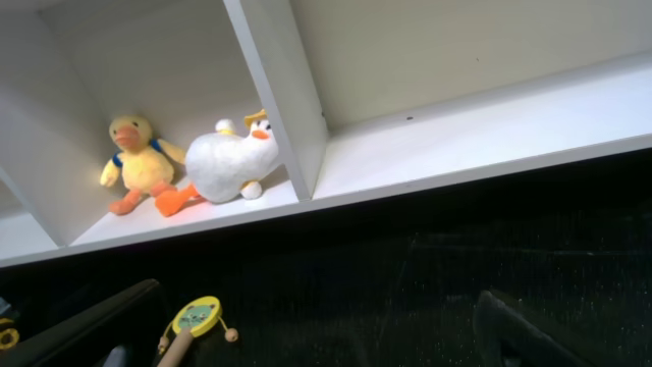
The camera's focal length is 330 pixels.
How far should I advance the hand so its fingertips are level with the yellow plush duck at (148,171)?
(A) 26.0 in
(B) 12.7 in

(B) 12.7 in

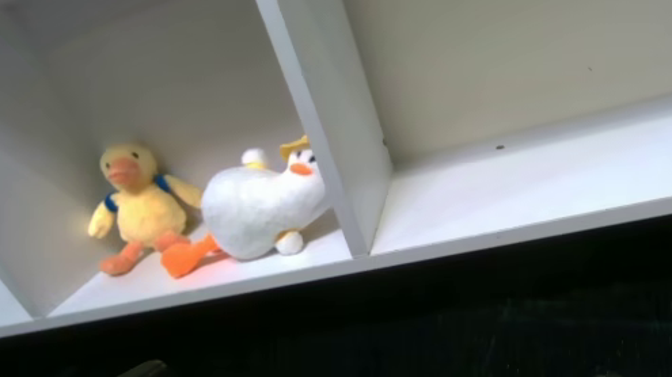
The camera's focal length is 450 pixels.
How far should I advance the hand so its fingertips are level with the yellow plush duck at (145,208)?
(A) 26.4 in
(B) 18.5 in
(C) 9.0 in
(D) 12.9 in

(D) 12.9 in

